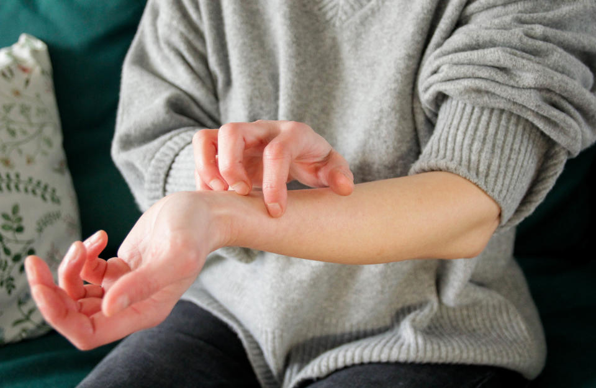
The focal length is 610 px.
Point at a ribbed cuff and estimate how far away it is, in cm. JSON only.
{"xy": [487, 151], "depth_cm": 53.0}
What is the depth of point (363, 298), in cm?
64.6
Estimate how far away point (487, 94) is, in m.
0.531
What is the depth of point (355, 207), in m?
0.514
